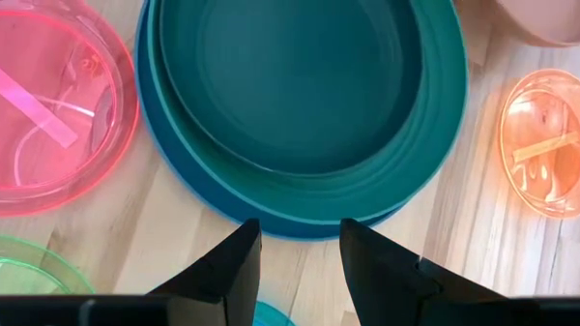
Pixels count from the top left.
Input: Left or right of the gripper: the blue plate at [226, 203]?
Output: left
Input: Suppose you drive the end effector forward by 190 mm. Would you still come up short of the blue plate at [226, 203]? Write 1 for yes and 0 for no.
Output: 0
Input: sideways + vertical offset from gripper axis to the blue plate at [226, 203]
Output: left by 46 mm / down by 41 mm
